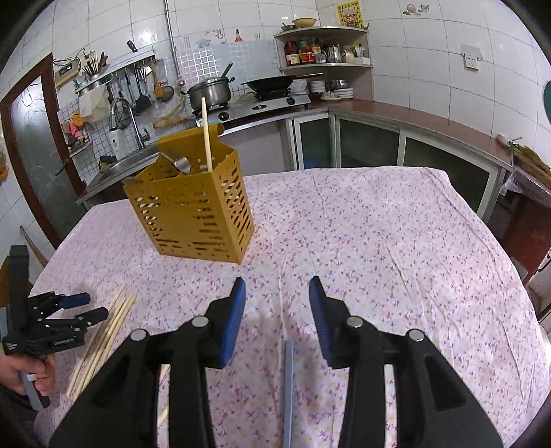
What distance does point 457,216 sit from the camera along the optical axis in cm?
26.6

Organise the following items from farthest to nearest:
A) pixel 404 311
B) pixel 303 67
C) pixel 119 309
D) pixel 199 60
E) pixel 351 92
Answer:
pixel 351 92
pixel 303 67
pixel 199 60
pixel 119 309
pixel 404 311

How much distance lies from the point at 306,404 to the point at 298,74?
6.368ft

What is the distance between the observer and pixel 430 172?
38.1 centimetres

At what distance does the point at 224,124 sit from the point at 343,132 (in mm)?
733

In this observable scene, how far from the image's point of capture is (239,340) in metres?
0.190

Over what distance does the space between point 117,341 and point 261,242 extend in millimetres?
252

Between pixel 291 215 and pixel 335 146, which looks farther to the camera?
pixel 335 146

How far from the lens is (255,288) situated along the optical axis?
240mm

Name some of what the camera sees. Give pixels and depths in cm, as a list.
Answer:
- counter (378, 241): 26.2 cm

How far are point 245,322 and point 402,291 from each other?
0.576 ft

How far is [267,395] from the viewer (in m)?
0.144

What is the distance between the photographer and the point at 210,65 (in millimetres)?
1138

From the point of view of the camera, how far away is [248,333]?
0.645 feet

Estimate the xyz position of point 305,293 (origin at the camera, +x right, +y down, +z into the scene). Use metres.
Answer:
(0.033, 0.074, 0.225)

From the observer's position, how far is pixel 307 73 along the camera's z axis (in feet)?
4.722

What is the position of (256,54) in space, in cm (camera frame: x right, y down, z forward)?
(-15.0, -134.3, 124.7)

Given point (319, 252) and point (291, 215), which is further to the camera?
point (291, 215)
